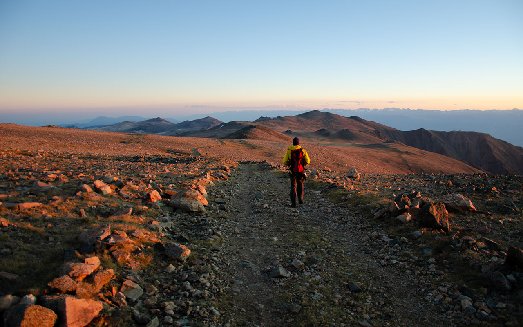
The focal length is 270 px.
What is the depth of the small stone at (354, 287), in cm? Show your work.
Opposite edges: (348, 282), (358, 292)
Real size ~ 30.6 cm
Size in the image = sqrt((358 - 348)**2 + (292 - 282)**2) = 14 px
Depth = focal length * real size / size in the image = 270 * 30.6 / 14 = 590.1 cm
